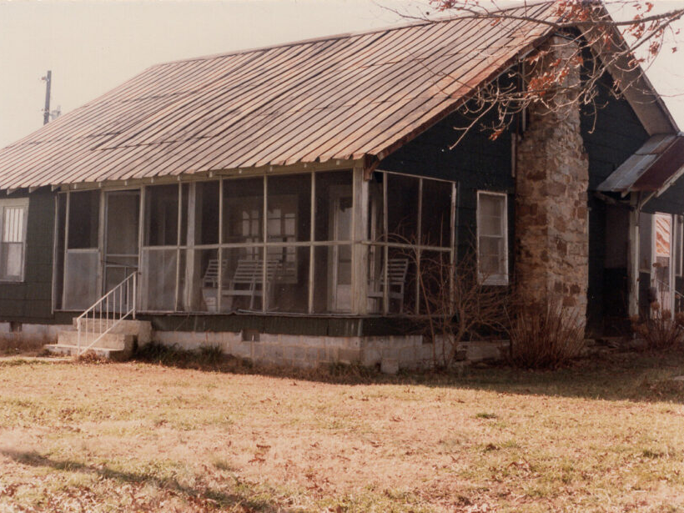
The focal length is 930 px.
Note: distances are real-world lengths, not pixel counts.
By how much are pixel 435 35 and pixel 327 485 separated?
12.7m

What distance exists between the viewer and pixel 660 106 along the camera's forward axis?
19.4 metres

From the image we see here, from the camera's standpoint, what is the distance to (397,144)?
13.2 meters

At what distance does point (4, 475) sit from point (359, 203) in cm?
770

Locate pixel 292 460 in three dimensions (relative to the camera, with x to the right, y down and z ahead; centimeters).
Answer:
(-41, 167, 759)

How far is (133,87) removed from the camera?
23.1 meters

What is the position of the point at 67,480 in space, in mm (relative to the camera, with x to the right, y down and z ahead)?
(-1980, 1622, 6665)

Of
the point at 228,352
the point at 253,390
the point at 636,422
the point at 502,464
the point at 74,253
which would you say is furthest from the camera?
the point at 74,253

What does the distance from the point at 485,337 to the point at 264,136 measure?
5.03 metres

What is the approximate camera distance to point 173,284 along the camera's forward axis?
1681cm

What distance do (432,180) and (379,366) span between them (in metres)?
3.19

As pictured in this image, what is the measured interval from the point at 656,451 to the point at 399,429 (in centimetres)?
240

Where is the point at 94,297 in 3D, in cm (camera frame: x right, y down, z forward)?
(-477, 79, 1777)

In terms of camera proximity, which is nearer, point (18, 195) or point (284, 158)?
point (284, 158)

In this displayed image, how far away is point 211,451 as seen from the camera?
25.6ft

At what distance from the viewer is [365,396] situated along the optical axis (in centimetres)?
1138

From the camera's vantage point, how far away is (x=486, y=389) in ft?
40.2

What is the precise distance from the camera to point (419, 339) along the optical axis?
14.5m

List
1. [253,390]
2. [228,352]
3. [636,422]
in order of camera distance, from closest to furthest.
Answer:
[636,422], [253,390], [228,352]

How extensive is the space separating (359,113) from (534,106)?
3613mm

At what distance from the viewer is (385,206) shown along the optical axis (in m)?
14.0

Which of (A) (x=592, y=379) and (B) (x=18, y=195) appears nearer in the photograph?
(A) (x=592, y=379)

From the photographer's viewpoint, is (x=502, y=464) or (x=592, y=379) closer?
(x=502, y=464)
